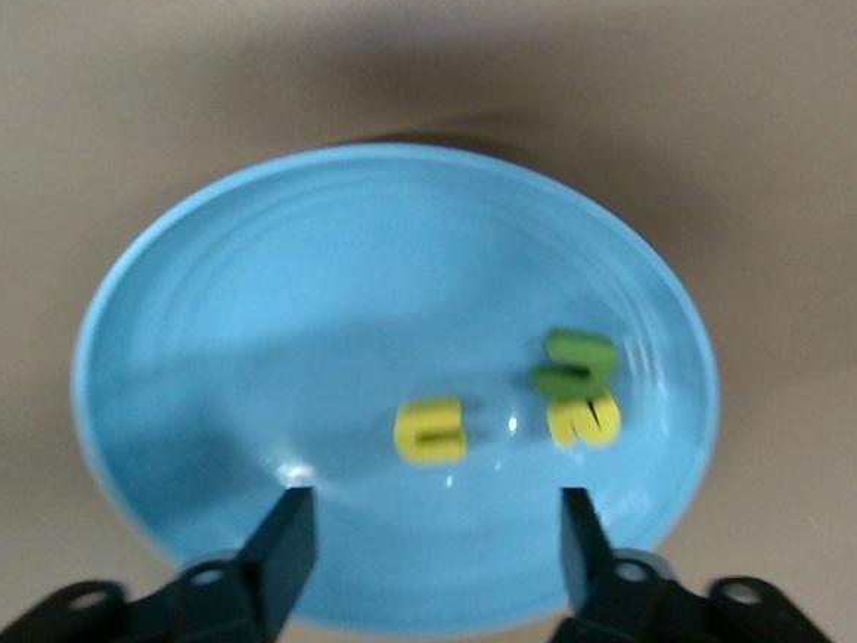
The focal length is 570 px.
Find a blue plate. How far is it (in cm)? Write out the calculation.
Position in the image: (219, 319)
Edges: (118, 261), (681, 516)
Size in pixels = √((681 - 118)² + (516 - 261)²) = 618 px
Real size ≈ 19.2 cm
Distance from the camera = focal length · real size / size in pixels = 570 · 19.2 / 618 = 17.7 cm
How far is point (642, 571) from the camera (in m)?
0.110
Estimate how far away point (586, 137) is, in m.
0.165
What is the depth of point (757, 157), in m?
0.169
